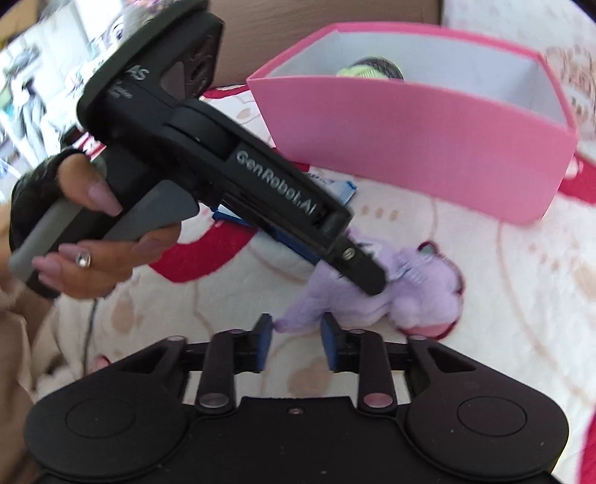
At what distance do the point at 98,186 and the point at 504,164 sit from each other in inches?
9.96

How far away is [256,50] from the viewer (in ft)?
1.301

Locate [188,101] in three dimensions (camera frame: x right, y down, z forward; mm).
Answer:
(-39, -58, 86)

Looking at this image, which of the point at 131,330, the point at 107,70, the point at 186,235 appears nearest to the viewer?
the point at 107,70

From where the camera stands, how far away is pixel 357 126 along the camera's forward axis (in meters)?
0.211

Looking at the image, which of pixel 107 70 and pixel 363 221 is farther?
pixel 363 221

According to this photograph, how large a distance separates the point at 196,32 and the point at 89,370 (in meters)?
0.297

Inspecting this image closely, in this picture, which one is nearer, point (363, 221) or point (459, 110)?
point (459, 110)

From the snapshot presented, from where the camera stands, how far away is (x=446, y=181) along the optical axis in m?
0.205

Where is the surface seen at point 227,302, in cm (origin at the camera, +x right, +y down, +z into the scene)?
(-5.7, 3.7, 22.7)

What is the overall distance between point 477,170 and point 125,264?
0.812 ft

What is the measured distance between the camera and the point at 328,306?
0.512 ft

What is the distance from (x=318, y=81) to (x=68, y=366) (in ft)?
1.243

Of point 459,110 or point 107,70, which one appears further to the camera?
point 459,110

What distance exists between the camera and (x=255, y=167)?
0.304 ft

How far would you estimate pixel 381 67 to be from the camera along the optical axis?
0.815ft

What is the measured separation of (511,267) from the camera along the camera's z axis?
0.171 meters

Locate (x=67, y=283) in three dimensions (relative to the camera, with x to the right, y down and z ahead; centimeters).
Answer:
(-11.9, 1.4, 10.9)

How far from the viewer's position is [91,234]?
0.116m

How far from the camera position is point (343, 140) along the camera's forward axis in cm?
23.5

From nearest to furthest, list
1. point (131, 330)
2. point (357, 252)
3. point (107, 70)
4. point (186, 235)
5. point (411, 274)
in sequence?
point (107, 70), point (357, 252), point (411, 274), point (131, 330), point (186, 235)

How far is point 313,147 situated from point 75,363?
34.6cm

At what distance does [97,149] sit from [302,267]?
0.662 metres
